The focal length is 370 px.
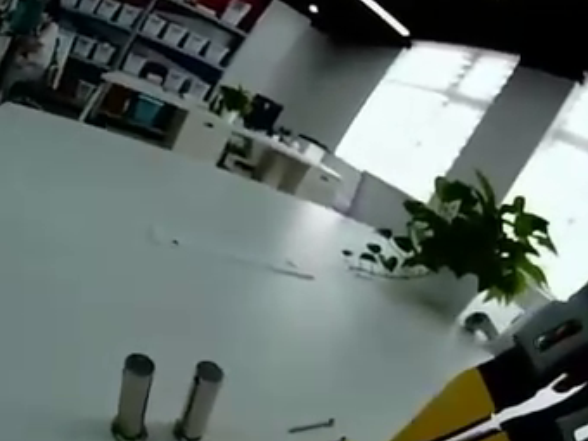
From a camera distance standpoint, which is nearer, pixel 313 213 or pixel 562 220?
pixel 313 213

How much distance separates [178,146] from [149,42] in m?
2.688

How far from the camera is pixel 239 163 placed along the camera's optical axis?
440.0cm

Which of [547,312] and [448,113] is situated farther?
[448,113]

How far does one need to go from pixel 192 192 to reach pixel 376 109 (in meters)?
4.128

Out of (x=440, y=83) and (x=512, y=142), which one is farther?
(x=440, y=83)

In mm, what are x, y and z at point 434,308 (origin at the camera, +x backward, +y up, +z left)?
(-842, -215, -348)

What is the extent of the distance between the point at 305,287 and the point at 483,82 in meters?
3.668

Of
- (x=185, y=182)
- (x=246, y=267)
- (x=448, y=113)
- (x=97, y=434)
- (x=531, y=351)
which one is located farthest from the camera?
(x=448, y=113)

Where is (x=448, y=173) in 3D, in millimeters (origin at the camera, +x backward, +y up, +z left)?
(-3092, 461, -1363)

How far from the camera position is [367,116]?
14.922 ft

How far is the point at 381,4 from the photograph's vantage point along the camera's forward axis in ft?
13.873

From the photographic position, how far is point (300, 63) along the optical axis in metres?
5.602

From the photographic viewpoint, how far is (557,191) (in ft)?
7.486

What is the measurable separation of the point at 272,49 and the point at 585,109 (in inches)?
173.63

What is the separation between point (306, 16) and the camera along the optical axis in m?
5.354

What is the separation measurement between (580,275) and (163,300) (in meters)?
2.639

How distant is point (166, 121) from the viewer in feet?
14.704

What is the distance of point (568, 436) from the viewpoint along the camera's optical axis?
0.093 m

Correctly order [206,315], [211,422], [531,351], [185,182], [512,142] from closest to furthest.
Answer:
[531,351]
[211,422]
[206,315]
[185,182]
[512,142]

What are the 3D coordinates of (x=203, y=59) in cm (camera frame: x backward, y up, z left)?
(-471.4, 226.9, 135.6)

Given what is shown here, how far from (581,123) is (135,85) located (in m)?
3.673

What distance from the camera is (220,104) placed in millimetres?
3308
